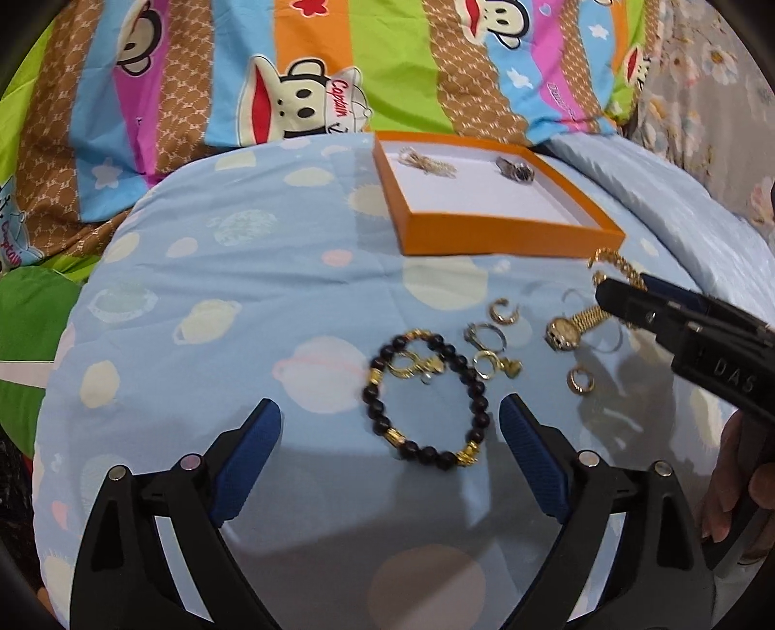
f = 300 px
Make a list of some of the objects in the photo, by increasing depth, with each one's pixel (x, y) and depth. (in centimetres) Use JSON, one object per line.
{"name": "gold earring", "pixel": [426, 367], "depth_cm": 14.2}
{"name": "gold earring", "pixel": [511, 368], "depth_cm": 14.3}
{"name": "black beaded bracelet", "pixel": [394, 356], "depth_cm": 14.5}
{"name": "silver ring", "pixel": [470, 335], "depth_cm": 15.5}
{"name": "orange box lid", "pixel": [478, 211], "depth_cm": 24.4}

